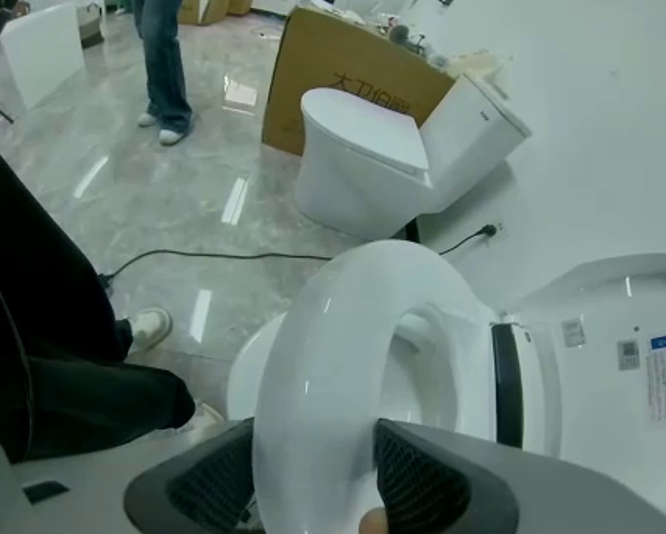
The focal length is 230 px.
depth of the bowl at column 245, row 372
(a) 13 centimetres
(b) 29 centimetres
b
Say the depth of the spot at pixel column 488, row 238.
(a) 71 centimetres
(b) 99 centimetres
a
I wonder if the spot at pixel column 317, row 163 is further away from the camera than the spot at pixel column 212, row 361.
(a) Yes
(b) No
a
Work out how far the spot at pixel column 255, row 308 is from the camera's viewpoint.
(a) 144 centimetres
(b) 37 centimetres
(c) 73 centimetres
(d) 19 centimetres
c
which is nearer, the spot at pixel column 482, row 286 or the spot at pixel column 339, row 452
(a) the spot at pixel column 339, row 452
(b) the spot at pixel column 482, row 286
a
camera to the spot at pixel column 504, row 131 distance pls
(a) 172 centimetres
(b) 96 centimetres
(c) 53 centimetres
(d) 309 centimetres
c
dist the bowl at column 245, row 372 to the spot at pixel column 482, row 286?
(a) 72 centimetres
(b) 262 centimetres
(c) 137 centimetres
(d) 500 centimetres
a
